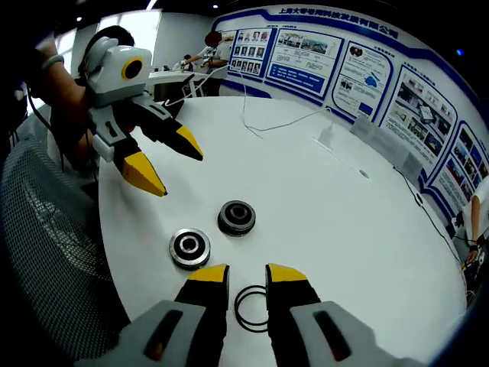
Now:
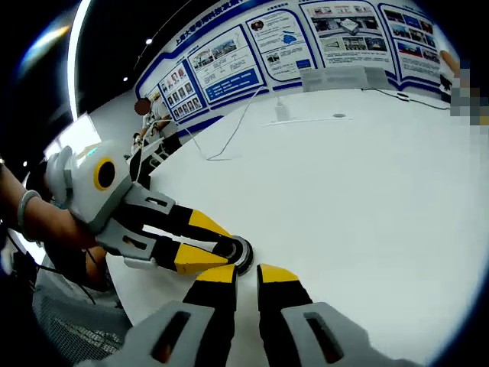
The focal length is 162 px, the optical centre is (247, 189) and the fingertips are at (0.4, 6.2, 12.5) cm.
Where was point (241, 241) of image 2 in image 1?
[252, 213]
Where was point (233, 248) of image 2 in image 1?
[244, 213]
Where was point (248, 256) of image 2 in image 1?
[249, 228]
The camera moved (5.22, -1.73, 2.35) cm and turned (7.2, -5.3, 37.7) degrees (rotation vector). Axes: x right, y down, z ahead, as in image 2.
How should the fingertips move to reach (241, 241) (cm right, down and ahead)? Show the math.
Same point in image 1: (252, 213)
Lens distortion: small
Corrected for the turn = (252, 213) rotated by (-7.2, 5.3, -37.7) degrees = (287, 220)
Shift in x = 287 − 241 = 46 px
Pixels from centre = 287 − 247 = 40 px
Depth = (focal length × move right − pixels from centre × move ahead) / shift = (162 × 5.22 − 40 × 2.35) / 46 = (845.64 − 94) / 46 = 751.64 / 46 = 16.3 cm
Right of the camera ≈ -0.6 cm
Down from the camera ≈ 5.5 cm
Offset = (right, down, depth) − fingertips = (-0.6, 5.5, 16.3) − (0.4, 6.2, 12.5) = (-1.0, -0.7, 3.8) cm
Would closing now pinch that exact spot? no
